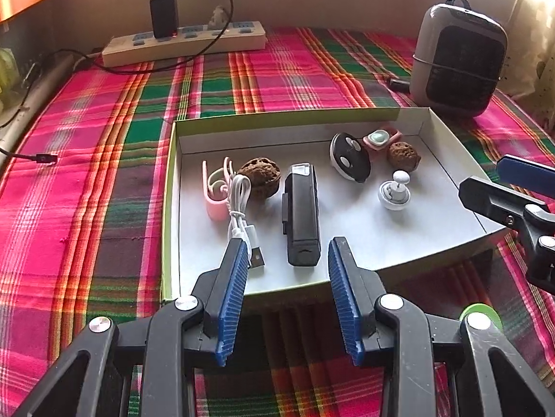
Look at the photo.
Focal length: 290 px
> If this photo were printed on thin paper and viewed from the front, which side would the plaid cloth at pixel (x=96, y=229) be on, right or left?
Left
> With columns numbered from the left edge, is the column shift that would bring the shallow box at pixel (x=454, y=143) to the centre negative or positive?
Negative
